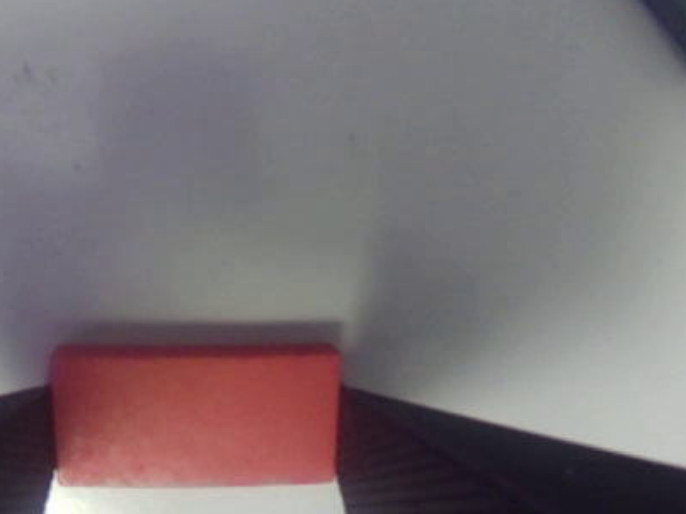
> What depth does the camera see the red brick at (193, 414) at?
12.8 centimeters.
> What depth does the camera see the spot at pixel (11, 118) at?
10.3 centimeters.
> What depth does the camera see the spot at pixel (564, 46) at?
11.8 centimeters.
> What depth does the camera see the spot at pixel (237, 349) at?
12.0 centimeters.
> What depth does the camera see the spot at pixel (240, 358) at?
12.5 centimeters.
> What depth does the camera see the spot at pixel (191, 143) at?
10.9 centimeters.
